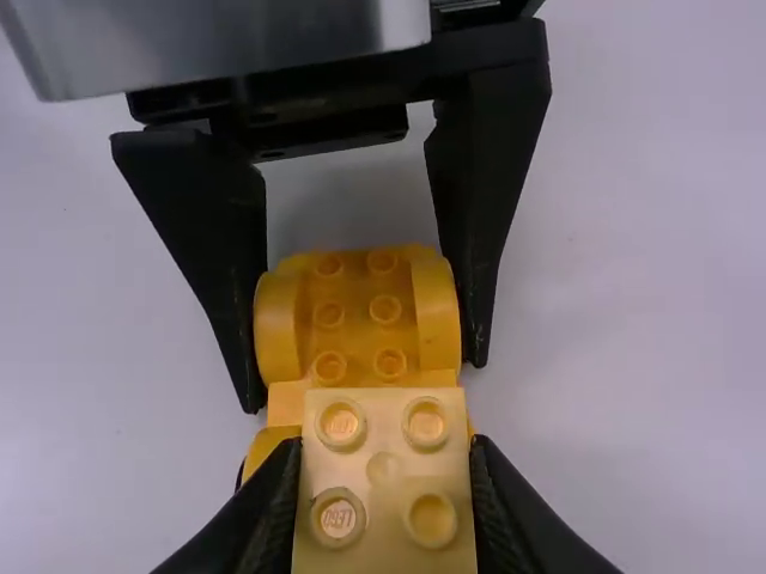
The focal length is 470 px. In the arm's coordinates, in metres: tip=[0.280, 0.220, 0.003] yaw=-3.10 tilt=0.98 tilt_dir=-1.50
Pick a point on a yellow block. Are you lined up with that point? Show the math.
Yellow block: at (384, 499)
Going straight down, the gripper lands at: (387, 464)
Error right in the picture: about 0.000 m
Error up in the picture: about -0.008 m
Picture right, in the arm's axes = (cos(yaw), sin(yaw)) = (cos(-3.10), sin(-3.10)) = (-0.999, -0.042)
Picture up, in the arm's axes = (-sin(yaw), cos(yaw)) = (0.042, -0.999)
Move = error right * picture right + error up * picture up = 0.000 * (-0.999, -0.042) + (-0.008) * (0.042, -0.999) = (0.000, 0.008) m
Goal = tip + move = (0.280, 0.220) + (0.000, 0.008) = (0.280, 0.228) m
Length of the move = sqrt(0.000^2 + 0.008^2) = 0.008 m
Lined up (within 0.02 m)? 0.008 < 0.02, so yes
